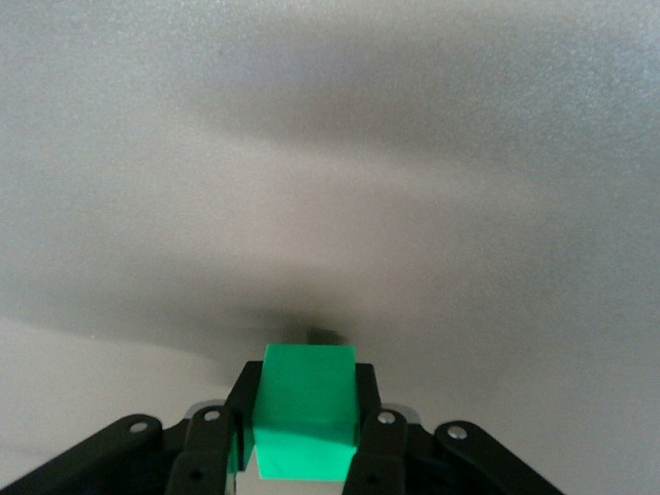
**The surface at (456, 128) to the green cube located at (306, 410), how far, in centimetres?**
Around 9.8 centimetres.

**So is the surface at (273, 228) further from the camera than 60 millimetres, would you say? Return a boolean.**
true

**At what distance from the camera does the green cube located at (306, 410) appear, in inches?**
It's roughly 4.9 inches from the lens.

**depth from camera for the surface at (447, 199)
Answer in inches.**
Maybe 5.1 inches.

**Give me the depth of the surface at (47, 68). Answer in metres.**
Approximately 0.122 metres.

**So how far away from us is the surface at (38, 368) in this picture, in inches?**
7.1 inches, roughly.

